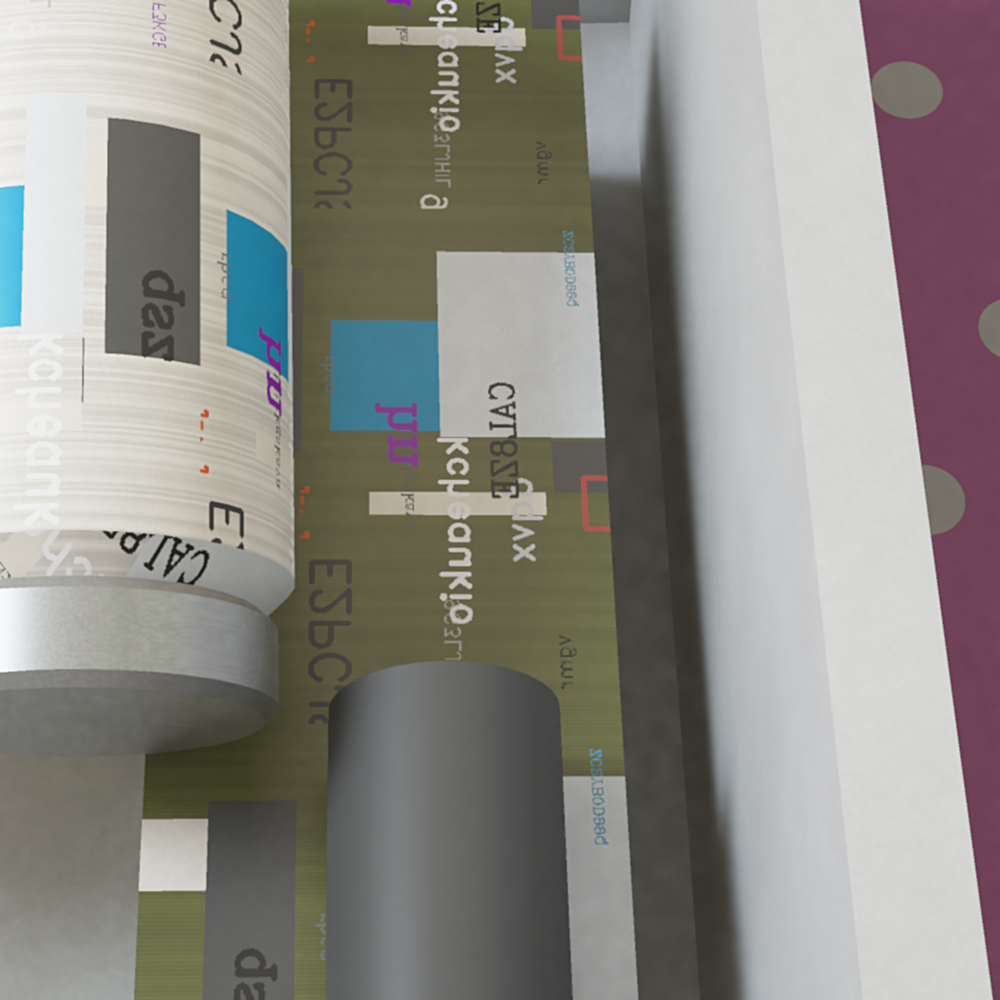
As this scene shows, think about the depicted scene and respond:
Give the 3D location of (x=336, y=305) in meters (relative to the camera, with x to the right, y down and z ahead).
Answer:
(-0.028, -0.033, 0.387)

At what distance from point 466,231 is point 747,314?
0.09m

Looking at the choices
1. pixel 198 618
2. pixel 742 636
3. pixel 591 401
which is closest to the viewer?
pixel 198 618

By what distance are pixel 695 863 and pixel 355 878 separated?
0.366 ft

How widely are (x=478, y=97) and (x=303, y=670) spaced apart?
116 mm

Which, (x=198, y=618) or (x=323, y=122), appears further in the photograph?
(x=323, y=122)

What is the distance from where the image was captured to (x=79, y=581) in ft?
0.98

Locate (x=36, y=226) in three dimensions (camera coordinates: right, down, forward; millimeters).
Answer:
(-63, -37, 310)

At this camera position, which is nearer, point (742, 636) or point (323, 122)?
point (742, 636)

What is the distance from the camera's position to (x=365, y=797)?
1.030 ft

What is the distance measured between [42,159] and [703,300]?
0.366 feet

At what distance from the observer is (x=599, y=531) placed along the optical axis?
1.212ft

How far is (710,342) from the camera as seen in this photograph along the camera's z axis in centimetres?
36.0

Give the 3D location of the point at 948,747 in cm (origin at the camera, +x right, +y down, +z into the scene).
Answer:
(4.8, 2.7, 24.7)

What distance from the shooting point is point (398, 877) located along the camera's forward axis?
305mm

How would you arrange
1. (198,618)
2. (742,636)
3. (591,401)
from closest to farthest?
1. (198,618)
2. (742,636)
3. (591,401)

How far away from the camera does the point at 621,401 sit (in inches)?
18.16

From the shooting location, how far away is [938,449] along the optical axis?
46.0 cm

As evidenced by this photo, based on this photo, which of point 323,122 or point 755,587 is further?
point 323,122

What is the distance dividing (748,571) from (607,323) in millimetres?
158

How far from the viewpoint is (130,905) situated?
16.19 inches

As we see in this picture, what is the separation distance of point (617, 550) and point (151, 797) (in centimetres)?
13.1

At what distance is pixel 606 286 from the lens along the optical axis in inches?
18.68
